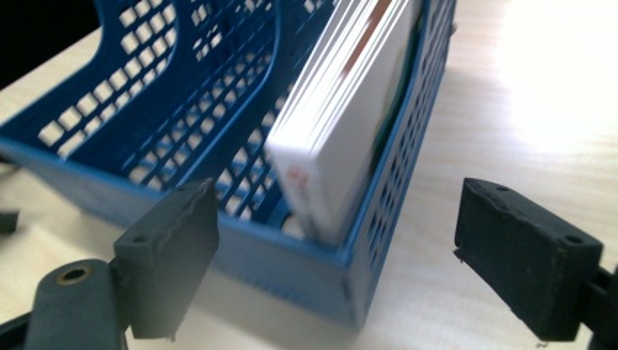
Depth-wise, the point at column 143, row 184 exceeds the point at column 378, row 257 by 6.6 centimeters.
Comparing how far the point at column 491, row 117 and the point at column 391, row 117 are from the camera, the nearer is the point at column 391, row 117.
The camera is separated from the point at column 140, row 130 by 21.7 centimeters.
